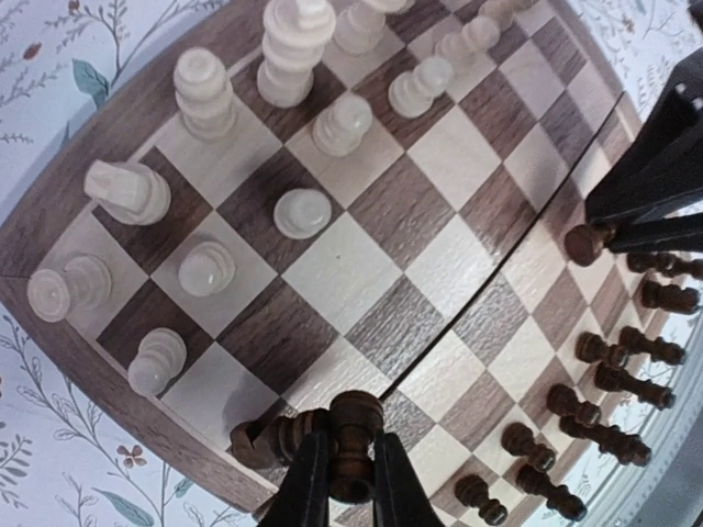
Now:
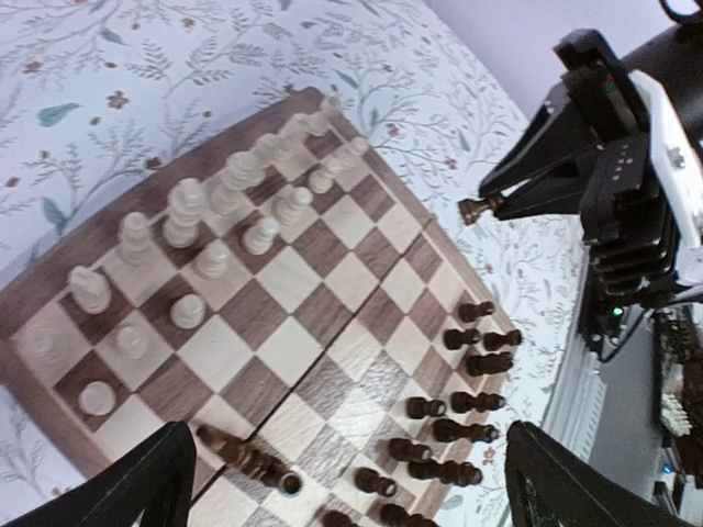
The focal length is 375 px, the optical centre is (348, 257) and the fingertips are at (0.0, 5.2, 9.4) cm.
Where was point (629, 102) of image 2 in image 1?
out of view
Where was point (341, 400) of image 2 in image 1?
[508, 336]
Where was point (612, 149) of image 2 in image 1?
out of view
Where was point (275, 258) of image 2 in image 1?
[436, 123]
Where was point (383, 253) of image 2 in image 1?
[575, 129]
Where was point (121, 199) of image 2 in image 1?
[184, 39]
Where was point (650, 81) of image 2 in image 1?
out of view
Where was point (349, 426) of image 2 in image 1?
[512, 371]
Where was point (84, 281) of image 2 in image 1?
[103, 189]
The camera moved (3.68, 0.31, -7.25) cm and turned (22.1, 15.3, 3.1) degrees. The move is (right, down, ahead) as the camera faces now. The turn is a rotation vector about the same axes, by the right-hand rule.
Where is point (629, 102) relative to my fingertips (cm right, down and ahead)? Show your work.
Same point in image 1: out of view, so can't triangulate
Depth by eye ≈ 11.8 cm
Right of the camera ≈ 11.9 cm
Down from the camera ≈ -6.6 cm
From the fingertips = (right, down, depth) - fingertips = (11.9, -6.6, 11.8) - (0.0, 5.2, 9.4) = (11.9, -11.8, 2.4) cm
Between the fingers? no
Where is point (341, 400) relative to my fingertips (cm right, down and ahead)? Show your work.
Same point in image 1: (508, 336)
Lens distortion: noticeable, but triangulation still works here
Corrected for the turn = (508, 336) rotated by (-22.1, -15.3, -3.1) degrees = (423, 488)
Disparity in y = 488 - 400 = 88 px
Pixels from centre = 488 - 257 = 231 px
Depth = (focal length * move down - pixels from centre * move ahead) / disparity = (375 * 0.31 - 231 * (-7.25)) / 88 = (116.25 - (-1674.75)) / 88 = 1791 / 88 = 20.4 cm
Right of the camera ≈ -0.4 cm
Down from the camera ≈ 8.1 cm
From the fingertips = (right, down, depth) - fingertips = (-0.4, 8.1, 20.4) - (0.0, 5.2, 9.4) = (-0.4, 2.9, 11.0) cm
Between the fingers? no
